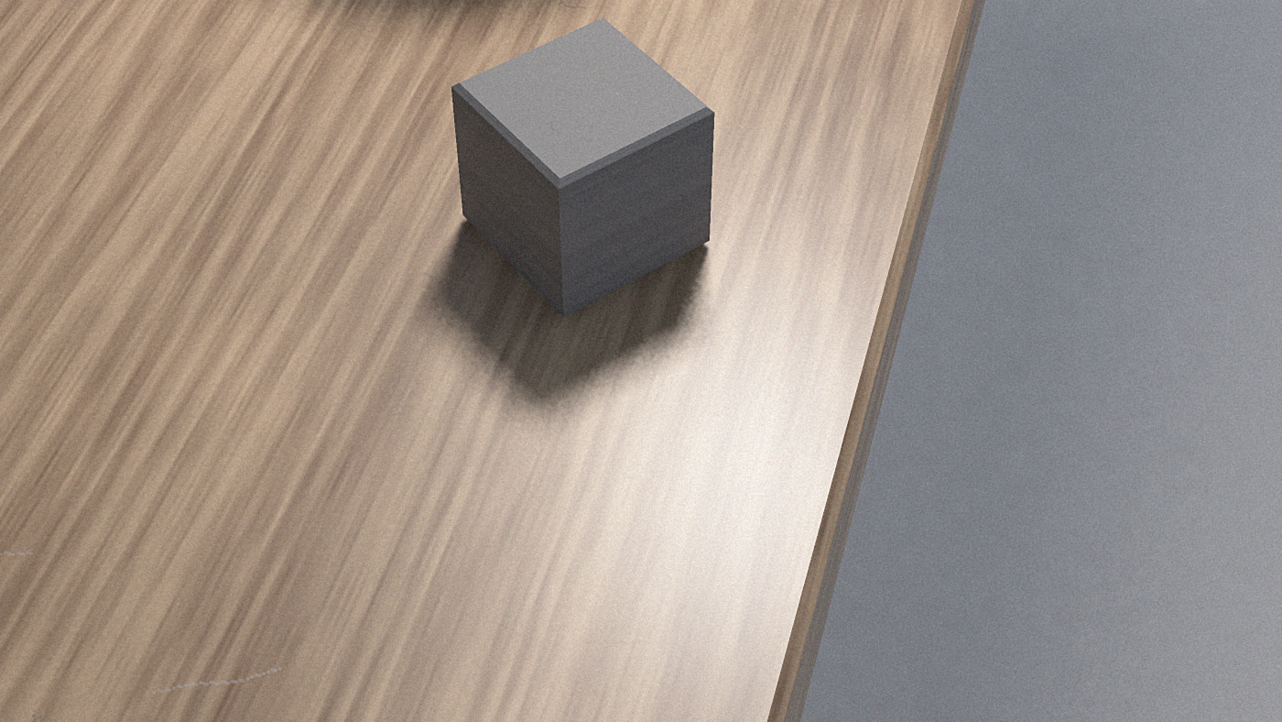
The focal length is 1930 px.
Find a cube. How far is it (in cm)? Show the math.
Location: (584, 164)
Edges: (529, 51), (645, 273)
Size in the image = sqrt((645 - 529)^2 + (273 - 51)^2) = 250 px
Real size: about 3.7 cm
Depth = focal length * real size / size in the image = 1930 * 3.7 / 250 = 28.6 cm
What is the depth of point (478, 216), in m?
0.296
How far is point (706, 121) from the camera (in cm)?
27.9
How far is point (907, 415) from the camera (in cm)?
127.6
